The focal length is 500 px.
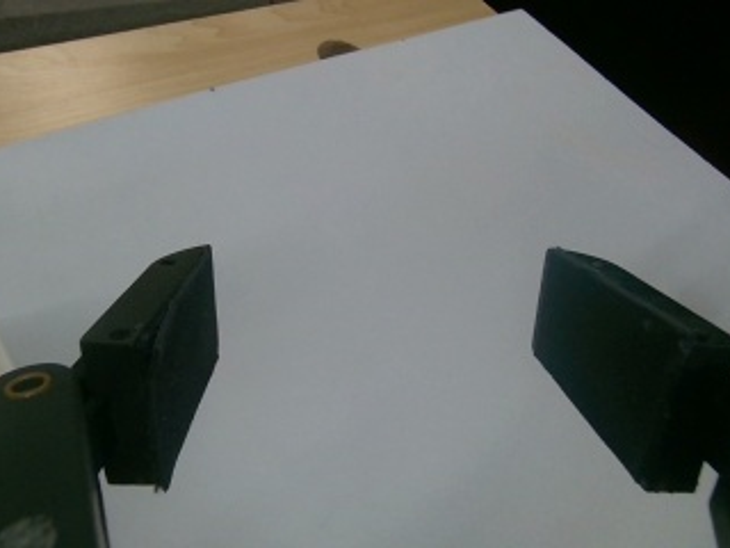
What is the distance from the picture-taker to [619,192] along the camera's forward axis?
0.433 metres

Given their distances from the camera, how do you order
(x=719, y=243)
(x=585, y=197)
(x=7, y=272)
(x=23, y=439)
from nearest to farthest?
(x=23, y=439) → (x=7, y=272) → (x=585, y=197) → (x=719, y=243)

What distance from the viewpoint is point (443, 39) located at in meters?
0.475

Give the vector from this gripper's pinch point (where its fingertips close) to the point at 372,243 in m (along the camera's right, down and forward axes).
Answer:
(0.003, -0.026, 0.200)

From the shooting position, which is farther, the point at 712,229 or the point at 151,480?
the point at 712,229

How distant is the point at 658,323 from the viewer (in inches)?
3.02

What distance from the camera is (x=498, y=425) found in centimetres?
27.4

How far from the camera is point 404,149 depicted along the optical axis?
1.218 feet

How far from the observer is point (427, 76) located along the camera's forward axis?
0.432 metres

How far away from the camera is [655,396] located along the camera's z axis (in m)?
0.076

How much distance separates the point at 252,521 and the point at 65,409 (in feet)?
0.573

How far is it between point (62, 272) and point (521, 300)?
27.1 centimetres

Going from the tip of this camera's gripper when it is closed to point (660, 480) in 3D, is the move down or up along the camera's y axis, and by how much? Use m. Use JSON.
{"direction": "down", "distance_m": 0.025}

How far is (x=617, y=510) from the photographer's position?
0.891 ft

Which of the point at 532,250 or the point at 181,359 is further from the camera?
the point at 532,250

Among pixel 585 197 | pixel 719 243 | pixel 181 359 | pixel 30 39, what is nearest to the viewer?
pixel 181 359

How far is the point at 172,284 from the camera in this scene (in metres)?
0.082

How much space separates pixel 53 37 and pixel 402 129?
1.310 m

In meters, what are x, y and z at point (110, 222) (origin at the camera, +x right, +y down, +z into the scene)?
(-0.140, -0.028, 0.260)

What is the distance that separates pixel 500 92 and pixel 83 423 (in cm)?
46.5

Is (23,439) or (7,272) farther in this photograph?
(7,272)

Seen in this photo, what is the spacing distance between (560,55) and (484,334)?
37.2 cm

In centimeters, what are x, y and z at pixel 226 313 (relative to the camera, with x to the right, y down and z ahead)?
(-7.3, 2.1, 25.5)

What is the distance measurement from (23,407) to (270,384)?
0.188 meters

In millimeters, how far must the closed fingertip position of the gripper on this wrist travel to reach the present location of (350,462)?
150

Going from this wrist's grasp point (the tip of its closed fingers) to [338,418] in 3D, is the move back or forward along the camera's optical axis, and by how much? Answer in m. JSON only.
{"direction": "forward", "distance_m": 0.133}

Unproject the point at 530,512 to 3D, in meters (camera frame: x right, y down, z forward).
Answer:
(0.082, 0.120, 0.254)
